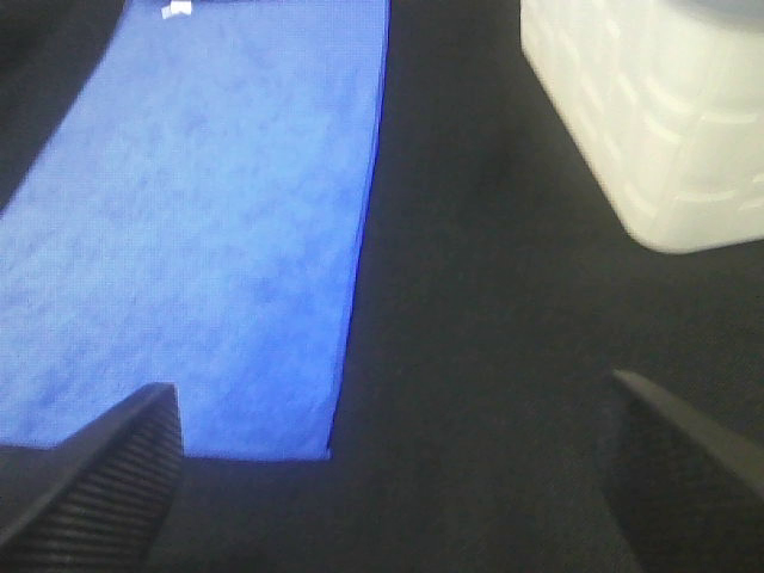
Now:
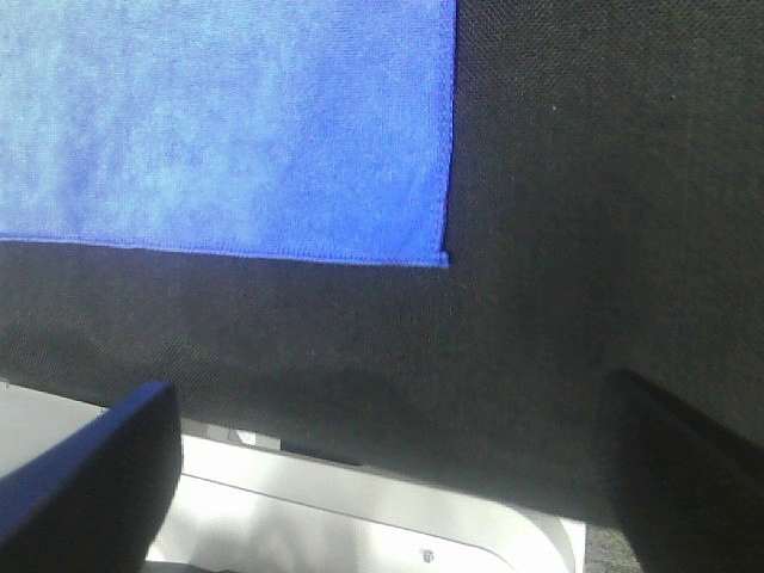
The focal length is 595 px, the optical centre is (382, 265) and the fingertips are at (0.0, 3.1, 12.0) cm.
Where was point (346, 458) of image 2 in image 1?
out of view
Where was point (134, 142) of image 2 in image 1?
[107, 377]
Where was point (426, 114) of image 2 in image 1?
[326, 369]
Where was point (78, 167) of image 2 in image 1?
[50, 390]
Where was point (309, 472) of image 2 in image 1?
out of view
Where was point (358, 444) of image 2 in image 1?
out of view
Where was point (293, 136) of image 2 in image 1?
[234, 376]
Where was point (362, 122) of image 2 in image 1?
[284, 370]
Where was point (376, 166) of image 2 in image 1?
[288, 396]
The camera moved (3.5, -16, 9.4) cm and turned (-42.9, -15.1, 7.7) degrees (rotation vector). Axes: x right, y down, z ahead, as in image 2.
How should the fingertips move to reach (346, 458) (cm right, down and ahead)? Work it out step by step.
Same point in image 1: out of view, so can't triangulate
Depth ≈ 27.4 cm
Right of the camera = (x − centre x) × depth / focal length = (346 − 382) × 27.4 / 595 = -1.7 cm
Down from the camera = (y − centre y) × depth / focal length = (458 − 265) × 27.4 / 595 = 8.9 cm
Offset = (right, down, depth) − fingertips = (-1.7, 8.9, 27.4) − (0.0, 3.1, 12.0) = (-1.7, 5.8, 15.4) cm
Would closing now pinch that exact spot? no
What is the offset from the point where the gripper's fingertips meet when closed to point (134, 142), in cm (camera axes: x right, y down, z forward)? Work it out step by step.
Same point in image 1: (107, 377)
Lens distortion: small
Without the rotation = (107, 377) rotated by (42.9, 15.1, -7.7) degrees = (248, -70)
Parallax in y = -70 − 142 = -212 px
Pixels from centre = -70 − 265 = -335 px
Depth = (focal length × move down − pixels from centre × move ahead) / parallax = (595 × (-16) − (-335) × 9.4) / (-212) = (-9520 − (-3149)) / (-212) = -6371 / (-212) = 30.1 cm
Right of the camera = (x − centre x) × depth / focal length = (134 − 382) × 30.1 / 595 = -12.5 cm
Down from the camera = (y − centre y) × depth / focal length = (142 − 265) × 30.1 / 595 = -6.2 cm
Offset = (right, down, depth) − fingertips = (-12.5, -6.2, 30.1) − (0.0, 3.1, 12.0) = (-12.5, -9.3, 18.1) cm
Would closing now pinch that exact spot? no
